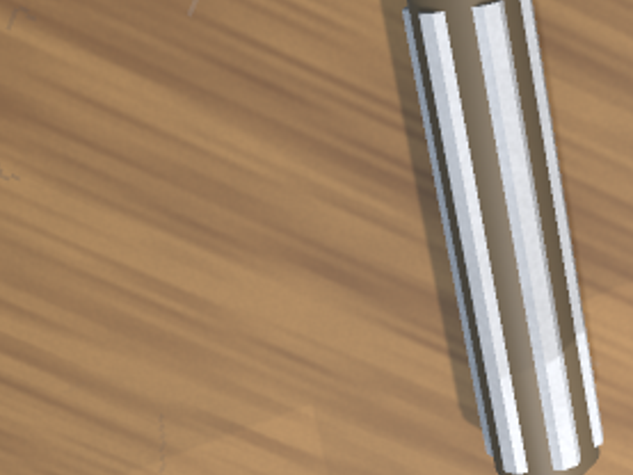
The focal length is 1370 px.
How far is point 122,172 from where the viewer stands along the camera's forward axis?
0.186m

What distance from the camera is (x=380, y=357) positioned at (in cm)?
19.1

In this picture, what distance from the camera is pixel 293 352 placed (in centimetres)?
19.2

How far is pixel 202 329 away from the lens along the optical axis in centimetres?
19.3

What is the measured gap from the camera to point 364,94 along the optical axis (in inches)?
7.06

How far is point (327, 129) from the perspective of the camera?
0.181 meters

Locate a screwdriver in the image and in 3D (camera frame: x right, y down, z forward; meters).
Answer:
(492, 151), at (0.021, -0.010, 0.165)

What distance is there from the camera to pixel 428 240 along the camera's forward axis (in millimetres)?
185
